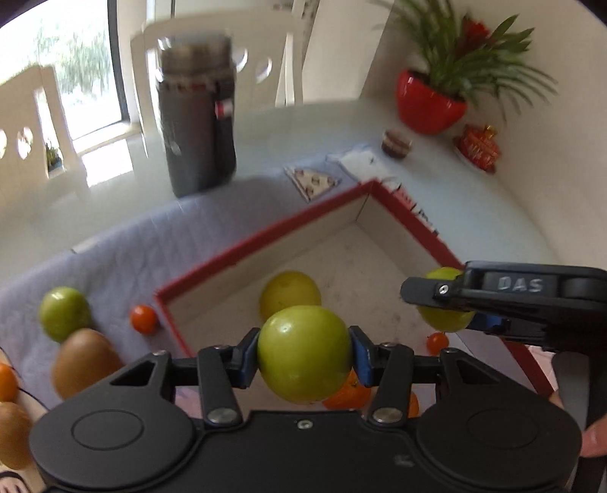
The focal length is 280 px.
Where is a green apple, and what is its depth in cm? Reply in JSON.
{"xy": [304, 346], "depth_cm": 11.2}
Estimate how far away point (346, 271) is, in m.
0.278
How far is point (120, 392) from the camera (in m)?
0.060
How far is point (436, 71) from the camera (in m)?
0.399
